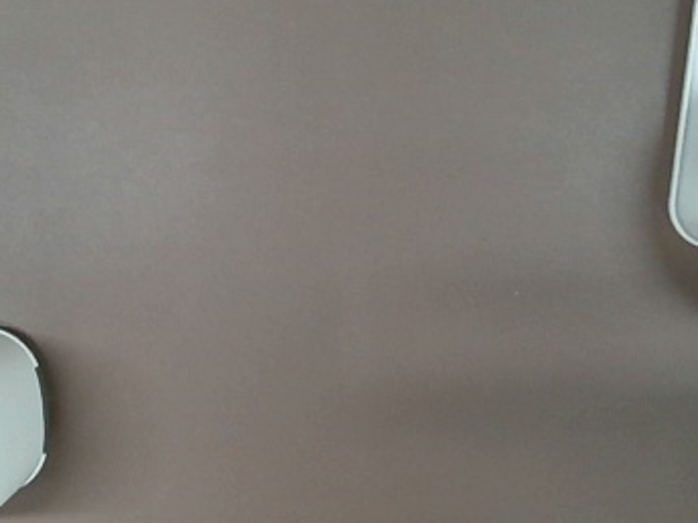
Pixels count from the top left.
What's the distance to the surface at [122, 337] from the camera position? 60.2 cm
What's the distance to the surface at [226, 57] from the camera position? 59.8 cm
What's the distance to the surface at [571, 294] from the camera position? 62.6 cm
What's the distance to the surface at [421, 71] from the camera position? 60.9 cm
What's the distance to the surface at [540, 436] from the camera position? 63.0 cm
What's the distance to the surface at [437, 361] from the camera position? 62.1 cm
